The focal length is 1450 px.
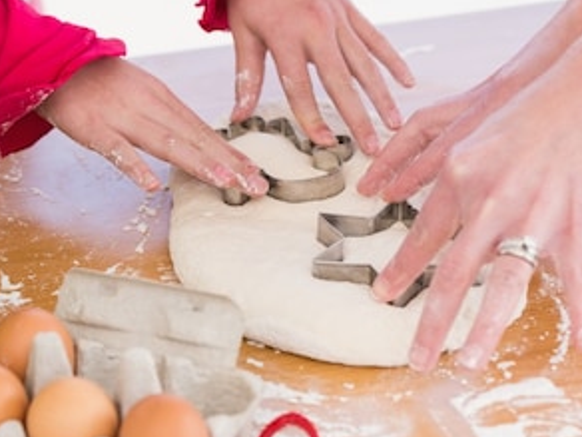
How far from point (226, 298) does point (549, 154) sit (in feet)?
0.89

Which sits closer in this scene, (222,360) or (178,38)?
(222,360)

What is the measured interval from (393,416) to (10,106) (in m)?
0.48

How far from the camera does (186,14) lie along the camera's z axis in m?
3.71

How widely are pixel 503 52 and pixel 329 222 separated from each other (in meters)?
0.47

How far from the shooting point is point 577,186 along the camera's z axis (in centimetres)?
105

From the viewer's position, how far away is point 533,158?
105 cm

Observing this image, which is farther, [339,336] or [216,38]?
[216,38]

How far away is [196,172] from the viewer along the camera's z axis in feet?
4.42

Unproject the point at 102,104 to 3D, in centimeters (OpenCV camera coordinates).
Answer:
(-18, -11, 137)

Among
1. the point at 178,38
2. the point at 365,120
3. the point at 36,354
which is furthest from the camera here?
the point at 178,38

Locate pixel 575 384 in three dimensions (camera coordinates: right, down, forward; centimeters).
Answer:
(22, 13, 112)

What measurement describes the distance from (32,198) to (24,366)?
0.41 metres

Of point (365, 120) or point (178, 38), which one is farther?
point (178, 38)

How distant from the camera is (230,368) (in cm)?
109

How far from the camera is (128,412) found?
3.30ft

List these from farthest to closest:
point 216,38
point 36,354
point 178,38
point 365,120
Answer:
1. point 178,38
2. point 216,38
3. point 365,120
4. point 36,354

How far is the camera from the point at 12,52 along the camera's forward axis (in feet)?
4.39

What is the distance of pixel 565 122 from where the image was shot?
106 cm

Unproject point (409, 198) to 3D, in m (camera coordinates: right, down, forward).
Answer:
(0.11, -0.02, 1.32)

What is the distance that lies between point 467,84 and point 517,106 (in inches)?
20.6

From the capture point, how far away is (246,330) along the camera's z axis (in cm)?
120

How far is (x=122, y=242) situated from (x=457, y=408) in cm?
41
